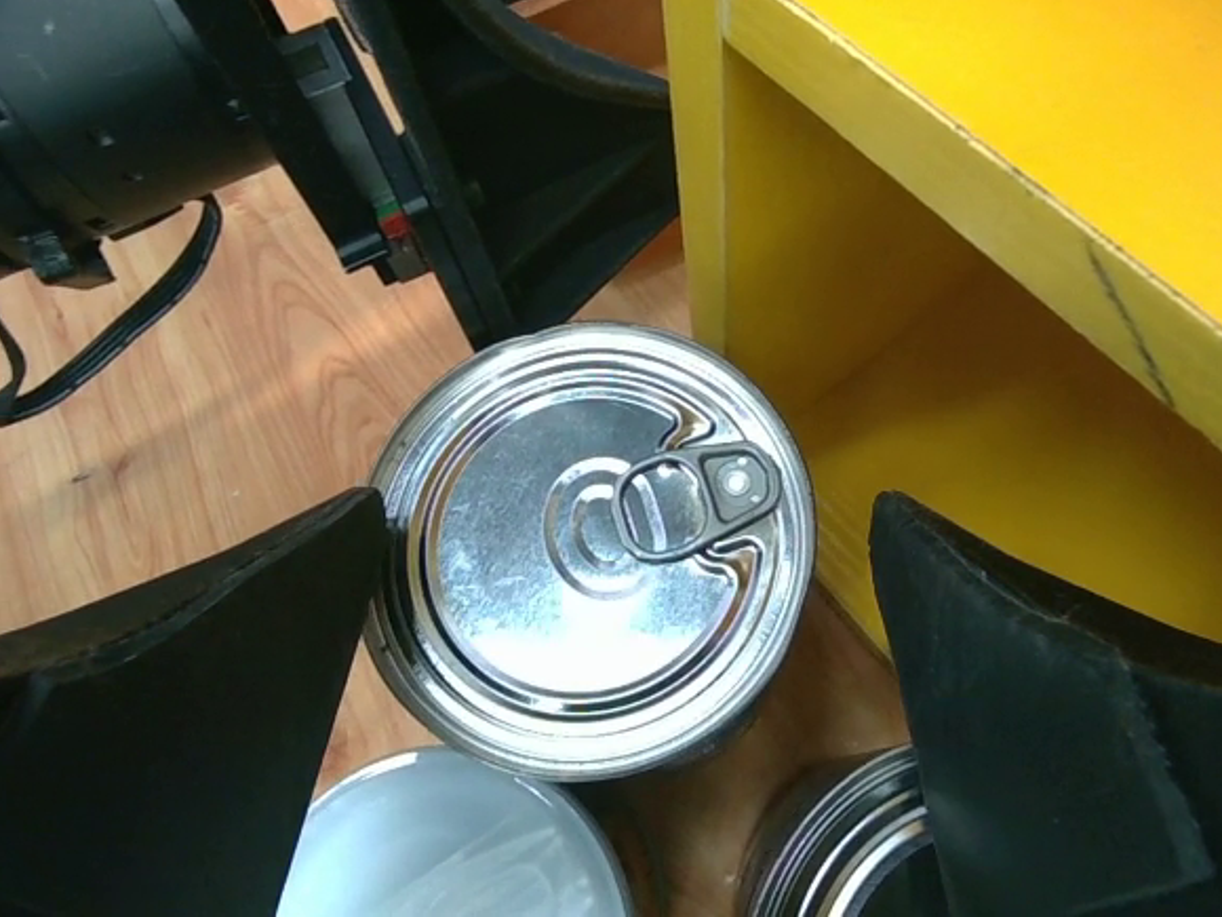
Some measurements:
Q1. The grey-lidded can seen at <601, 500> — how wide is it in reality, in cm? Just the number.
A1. 7.2

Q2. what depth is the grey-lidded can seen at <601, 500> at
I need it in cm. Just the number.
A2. 14.2

